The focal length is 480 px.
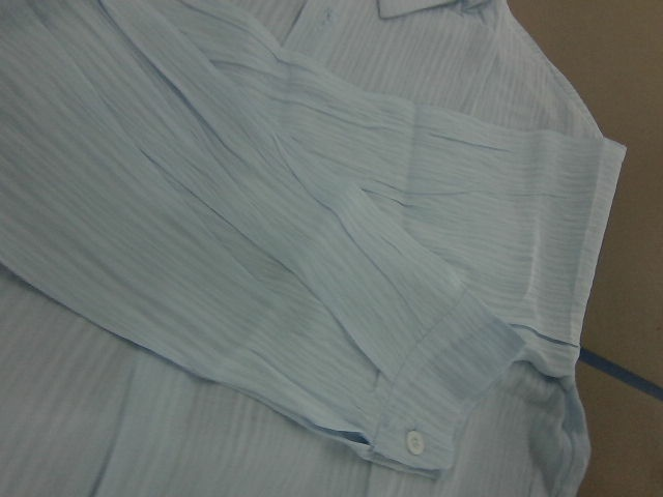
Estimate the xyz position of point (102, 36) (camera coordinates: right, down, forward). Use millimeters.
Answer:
(-117, -110, 245)

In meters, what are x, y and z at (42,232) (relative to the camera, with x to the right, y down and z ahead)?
(-0.131, -0.009, 0.217)

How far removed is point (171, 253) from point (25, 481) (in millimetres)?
114

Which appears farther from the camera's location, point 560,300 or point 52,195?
point 560,300

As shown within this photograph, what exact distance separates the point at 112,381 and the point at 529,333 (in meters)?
0.26

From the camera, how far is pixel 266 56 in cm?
28.5

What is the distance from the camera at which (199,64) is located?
0.27 meters

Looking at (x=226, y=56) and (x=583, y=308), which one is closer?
(x=226, y=56)

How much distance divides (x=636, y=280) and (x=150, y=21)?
404mm

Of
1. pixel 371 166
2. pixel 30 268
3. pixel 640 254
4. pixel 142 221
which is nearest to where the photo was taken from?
pixel 30 268

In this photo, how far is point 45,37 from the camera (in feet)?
0.76

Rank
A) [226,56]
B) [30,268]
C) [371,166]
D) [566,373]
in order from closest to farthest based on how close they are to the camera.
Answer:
[30,268], [226,56], [371,166], [566,373]

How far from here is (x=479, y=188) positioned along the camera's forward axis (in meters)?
0.34

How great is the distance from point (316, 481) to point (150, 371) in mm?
104

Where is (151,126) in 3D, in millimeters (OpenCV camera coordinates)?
(-93, -64, 248)

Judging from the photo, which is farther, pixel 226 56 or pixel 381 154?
pixel 381 154

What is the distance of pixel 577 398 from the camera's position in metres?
0.33

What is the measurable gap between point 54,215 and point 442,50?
10.81 inches

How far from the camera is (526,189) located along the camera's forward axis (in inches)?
14.03

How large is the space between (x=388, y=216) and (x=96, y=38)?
186 mm

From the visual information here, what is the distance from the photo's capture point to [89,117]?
0.767 ft

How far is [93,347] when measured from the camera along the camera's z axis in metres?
0.22

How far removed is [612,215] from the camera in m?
0.40
